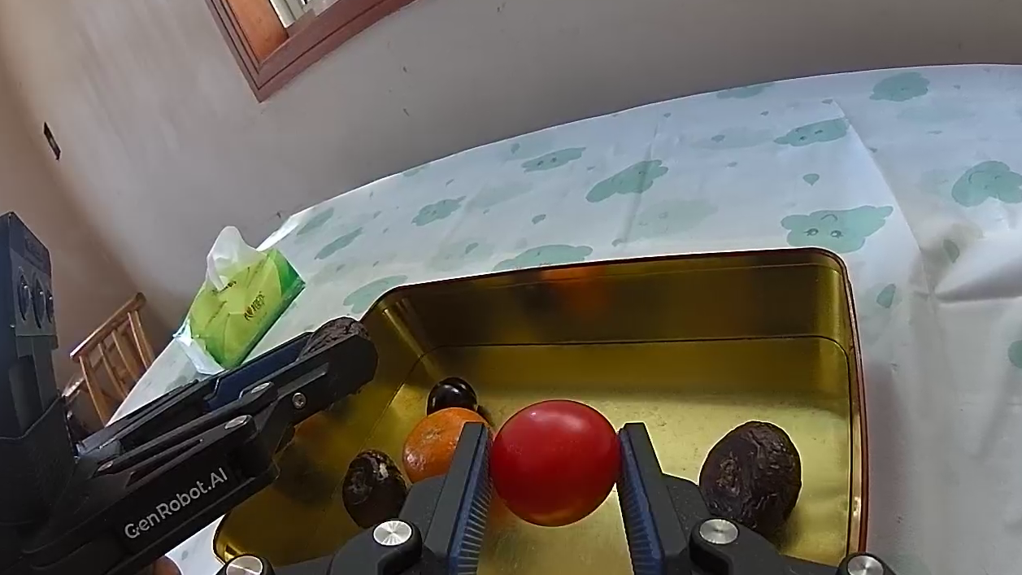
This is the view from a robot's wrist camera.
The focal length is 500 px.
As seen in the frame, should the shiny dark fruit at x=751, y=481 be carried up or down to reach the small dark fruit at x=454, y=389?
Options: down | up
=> up
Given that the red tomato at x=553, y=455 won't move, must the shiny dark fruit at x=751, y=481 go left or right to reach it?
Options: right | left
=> left
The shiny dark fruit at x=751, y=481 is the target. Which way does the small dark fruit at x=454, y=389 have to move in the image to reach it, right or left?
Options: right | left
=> right
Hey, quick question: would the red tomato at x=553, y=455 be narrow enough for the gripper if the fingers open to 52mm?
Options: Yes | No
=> Yes
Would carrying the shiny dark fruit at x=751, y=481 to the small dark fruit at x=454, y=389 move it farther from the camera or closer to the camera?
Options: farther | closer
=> farther
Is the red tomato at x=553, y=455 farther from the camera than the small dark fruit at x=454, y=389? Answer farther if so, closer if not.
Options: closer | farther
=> closer
